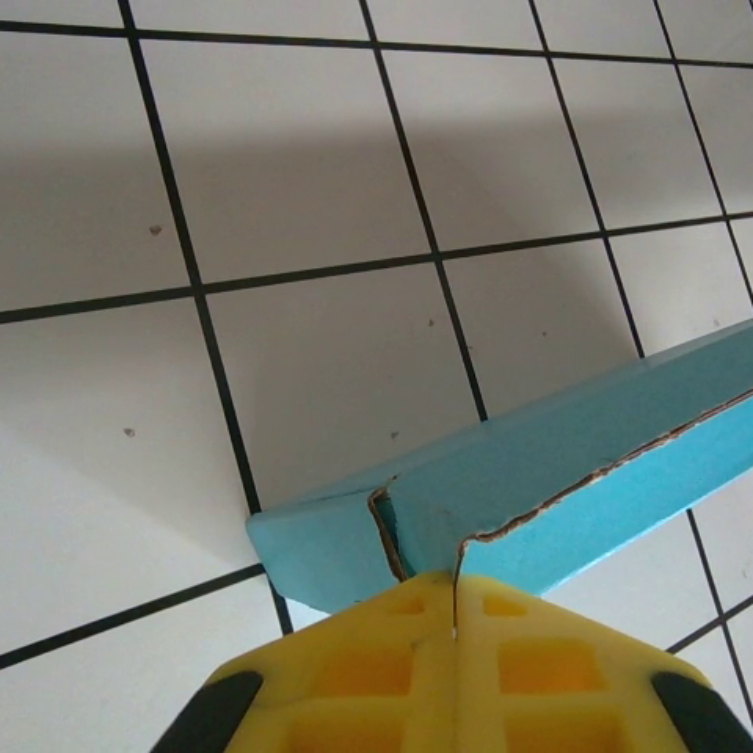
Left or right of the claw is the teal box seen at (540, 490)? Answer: Right.
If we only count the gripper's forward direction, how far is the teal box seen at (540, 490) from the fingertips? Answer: 0.6 inches.
